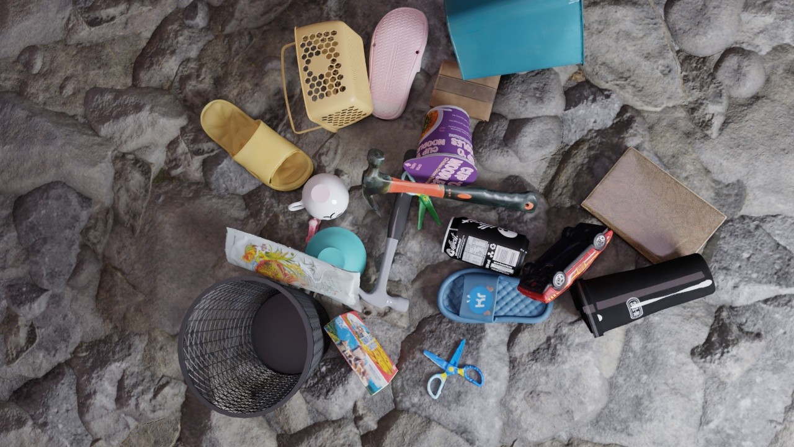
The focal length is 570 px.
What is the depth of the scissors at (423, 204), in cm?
108.5
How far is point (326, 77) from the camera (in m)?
1.028
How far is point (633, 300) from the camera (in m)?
0.927
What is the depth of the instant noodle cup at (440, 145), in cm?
105.4
